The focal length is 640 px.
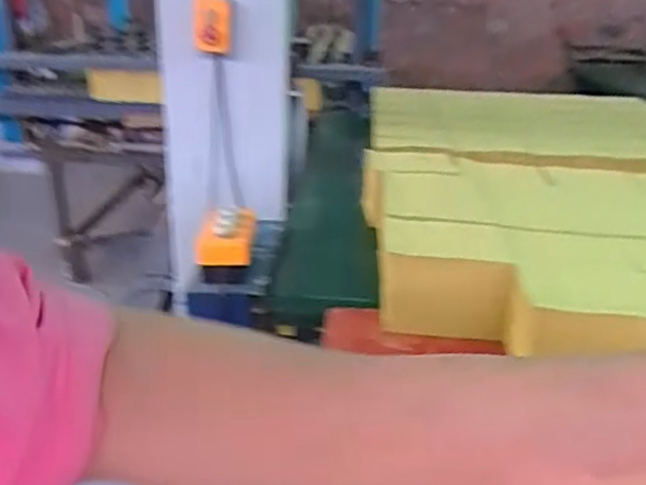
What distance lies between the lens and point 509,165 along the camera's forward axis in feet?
4.151

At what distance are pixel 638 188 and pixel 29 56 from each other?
5.756ft

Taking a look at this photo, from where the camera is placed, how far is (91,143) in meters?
2.377

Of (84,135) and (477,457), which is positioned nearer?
(477,457)

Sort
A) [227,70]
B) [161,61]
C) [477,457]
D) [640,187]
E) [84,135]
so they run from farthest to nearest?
[84,135] > [161,61] > [227,70] > [640,187] > [477,457]

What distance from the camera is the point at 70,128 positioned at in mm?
2279

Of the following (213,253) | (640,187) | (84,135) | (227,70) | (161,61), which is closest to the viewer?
(213,253)

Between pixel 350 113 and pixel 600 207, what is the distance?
1.064 metres

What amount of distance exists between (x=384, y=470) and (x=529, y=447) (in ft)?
0.187

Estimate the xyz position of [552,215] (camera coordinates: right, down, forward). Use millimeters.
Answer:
(441, -51, 1258)

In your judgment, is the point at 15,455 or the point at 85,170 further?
the point at 85,170

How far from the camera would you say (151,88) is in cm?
189.9

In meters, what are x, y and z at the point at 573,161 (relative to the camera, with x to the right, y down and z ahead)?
(0.490, -0.157, 1.285)

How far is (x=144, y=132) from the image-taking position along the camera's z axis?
2234 millimetres

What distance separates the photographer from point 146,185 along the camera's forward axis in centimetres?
284.8

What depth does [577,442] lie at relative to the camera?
222 mm

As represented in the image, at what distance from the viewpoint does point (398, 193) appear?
48.99 inches

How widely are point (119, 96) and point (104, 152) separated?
0.542 metres

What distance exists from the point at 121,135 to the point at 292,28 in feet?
2.849

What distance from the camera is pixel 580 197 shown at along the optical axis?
4.093 feet

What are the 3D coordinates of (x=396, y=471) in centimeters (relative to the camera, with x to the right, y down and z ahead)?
(2.8, 8.9, 24.8)

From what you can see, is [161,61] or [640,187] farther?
[161,61]

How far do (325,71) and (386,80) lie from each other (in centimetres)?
27.0
